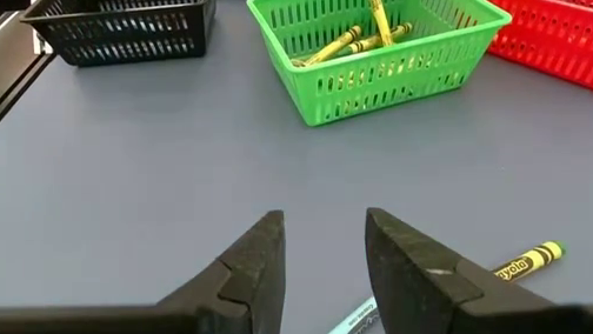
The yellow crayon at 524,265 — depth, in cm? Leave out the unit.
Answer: 18.5
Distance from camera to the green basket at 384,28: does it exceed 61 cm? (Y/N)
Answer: N
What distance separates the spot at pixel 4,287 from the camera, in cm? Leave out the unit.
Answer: 20.1
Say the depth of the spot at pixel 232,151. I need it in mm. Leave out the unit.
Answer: 261
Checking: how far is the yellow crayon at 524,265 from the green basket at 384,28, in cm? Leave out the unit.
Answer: 19.7
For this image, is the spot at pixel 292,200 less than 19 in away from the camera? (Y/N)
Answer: Y
